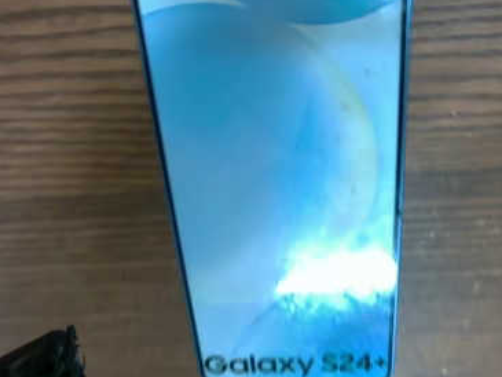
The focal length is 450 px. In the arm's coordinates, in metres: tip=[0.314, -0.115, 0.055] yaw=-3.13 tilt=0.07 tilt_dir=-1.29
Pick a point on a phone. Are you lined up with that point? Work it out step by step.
Phone: pixel (274, 157)
Going straight down, the gripper lands at: (297, 235)
Gap right in the image ≈ -0.008 m
Gap up in the image ≈ 0.027 m
Image right, in the arm's axes = (cos(yaw), sin(yaw)) = (cos(-3.13), sin(-3.13)) = (-1.000, -0.012)
Image up, in the arm's axes = (-sin(yaw), cos(yaw)) = (0.012, -1.000)
Move = gap right * image right + gap up * image up = -0.008 * (-1.000, -0.012) + 0.027 * (0.012, -1.000) = (0.008, -0.027) m
New position = tip + move = (0.314, -0.115) + (0.008, -0.027) = (0.322, -0.142) m
Distance to move = sqrt(0.008^2 + (-0.027)^2) = 0.028 m
Lined up (within 0.02 m)? 0.028 >= 0.02, so no
